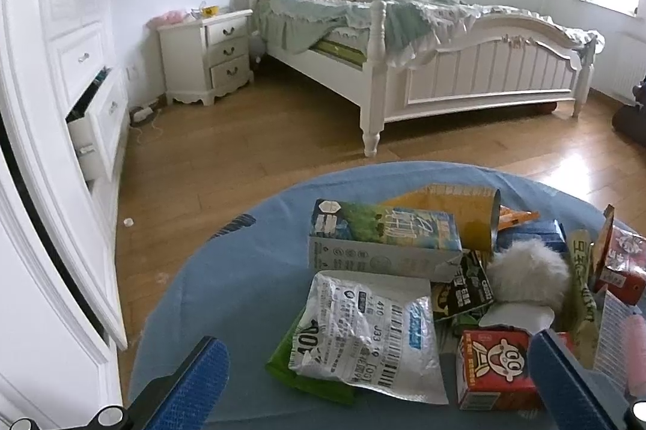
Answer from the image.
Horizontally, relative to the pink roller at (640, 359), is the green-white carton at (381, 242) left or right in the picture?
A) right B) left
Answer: B
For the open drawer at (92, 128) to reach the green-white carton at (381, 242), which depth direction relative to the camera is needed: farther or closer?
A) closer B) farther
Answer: A
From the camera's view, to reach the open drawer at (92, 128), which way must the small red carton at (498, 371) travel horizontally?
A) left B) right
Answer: A
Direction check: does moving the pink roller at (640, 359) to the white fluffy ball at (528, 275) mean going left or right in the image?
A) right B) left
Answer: B
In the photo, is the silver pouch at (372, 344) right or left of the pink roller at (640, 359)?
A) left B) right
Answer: A
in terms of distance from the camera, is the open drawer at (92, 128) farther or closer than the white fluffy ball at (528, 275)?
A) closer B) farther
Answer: B
